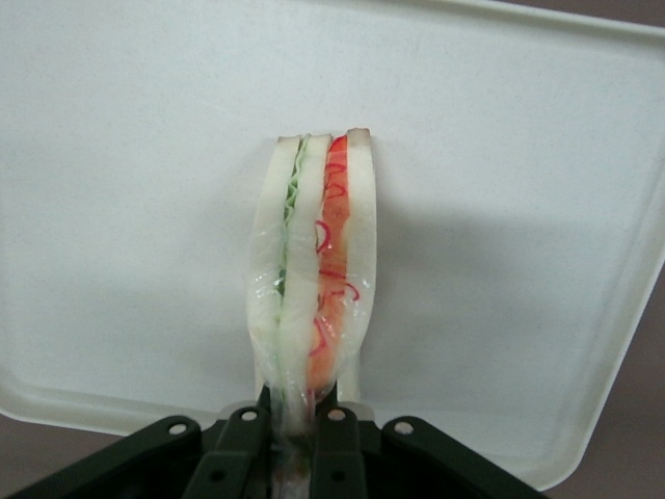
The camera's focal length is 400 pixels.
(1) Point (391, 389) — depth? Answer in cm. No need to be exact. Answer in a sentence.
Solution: Point (391, 389) has a depth from the camera of 25 cm.
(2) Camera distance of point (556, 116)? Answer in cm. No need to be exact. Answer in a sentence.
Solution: Point (556, 116) sits 20 cm from the camera.
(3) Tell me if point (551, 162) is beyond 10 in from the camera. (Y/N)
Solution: N.
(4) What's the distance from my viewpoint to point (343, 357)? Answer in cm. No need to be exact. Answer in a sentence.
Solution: The camera sees point (343, 357) at a depth of 13 cm.
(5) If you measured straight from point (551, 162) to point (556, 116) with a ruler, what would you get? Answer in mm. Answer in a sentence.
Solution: Point (556, 116) lies at a distance from point (551, 162) of about 22 mm.
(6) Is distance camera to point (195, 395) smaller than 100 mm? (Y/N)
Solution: N.
